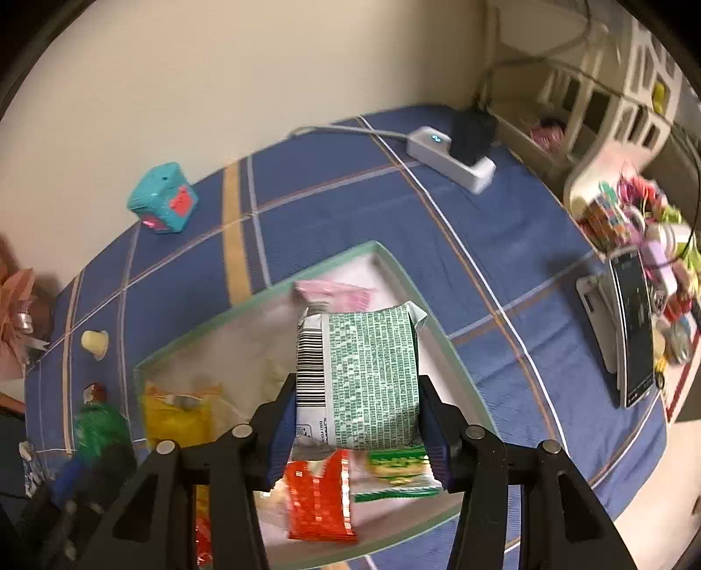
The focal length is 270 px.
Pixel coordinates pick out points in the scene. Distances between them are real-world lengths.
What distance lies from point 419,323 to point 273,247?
0.22 m

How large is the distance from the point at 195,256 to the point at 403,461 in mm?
323

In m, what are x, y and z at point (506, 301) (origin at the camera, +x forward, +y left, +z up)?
(0.232, -0.147, 0.006)

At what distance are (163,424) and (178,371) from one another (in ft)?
0.33

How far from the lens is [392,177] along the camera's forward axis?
1.013 feet

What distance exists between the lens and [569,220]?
263 millimetres

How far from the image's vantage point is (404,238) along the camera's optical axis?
0.27 meters

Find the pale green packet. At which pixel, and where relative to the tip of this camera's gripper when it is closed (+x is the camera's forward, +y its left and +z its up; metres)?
(370, 377), offset (-0.026, -0.005, 0.009)

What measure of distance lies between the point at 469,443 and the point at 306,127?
18.63 inches

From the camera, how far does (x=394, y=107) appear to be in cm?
38.6

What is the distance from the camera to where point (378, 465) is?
0.565 feet

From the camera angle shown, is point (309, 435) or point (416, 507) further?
point (416, 507)

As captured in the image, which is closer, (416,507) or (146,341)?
(416,507)

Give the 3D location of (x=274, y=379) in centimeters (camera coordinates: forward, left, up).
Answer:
(22.7, 7.1, -6.3)

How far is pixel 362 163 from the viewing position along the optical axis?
32.6 centimetres

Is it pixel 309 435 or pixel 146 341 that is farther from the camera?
pixel 146 341

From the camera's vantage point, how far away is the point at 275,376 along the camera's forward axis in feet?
0.75

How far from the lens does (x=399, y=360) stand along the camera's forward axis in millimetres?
106
